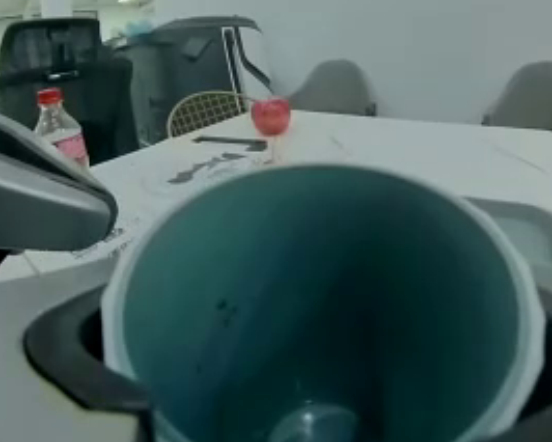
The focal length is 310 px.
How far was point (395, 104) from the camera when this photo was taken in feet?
4.376

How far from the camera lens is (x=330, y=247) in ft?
0.335

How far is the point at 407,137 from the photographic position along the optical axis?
50.4 centimetres

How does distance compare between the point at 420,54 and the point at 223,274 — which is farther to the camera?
the point at 420,54

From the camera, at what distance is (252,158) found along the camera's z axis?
38.2 cm

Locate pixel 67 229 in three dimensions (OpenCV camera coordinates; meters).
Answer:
(-0.083, 0.008, 0.121)

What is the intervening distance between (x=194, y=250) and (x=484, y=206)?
314mm

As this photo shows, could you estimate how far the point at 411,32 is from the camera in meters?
1.101

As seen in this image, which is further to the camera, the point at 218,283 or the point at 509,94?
the point at 509,94

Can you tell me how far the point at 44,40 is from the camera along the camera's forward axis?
0.677 metres

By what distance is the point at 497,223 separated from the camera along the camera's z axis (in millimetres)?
279

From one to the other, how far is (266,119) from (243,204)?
517mm

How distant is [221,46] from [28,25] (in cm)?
84.0

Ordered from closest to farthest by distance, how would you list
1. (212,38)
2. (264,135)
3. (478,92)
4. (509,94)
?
1. (264,135)
2. (509,94)
3. (478,92)
4. (212,38)

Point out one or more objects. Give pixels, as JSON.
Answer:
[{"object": "empty cup", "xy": [316, 349]}]

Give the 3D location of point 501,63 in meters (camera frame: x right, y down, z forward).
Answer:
(0.897, -0.558, 0.940)

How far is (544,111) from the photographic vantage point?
2.846 feet

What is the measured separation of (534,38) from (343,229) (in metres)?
1.342
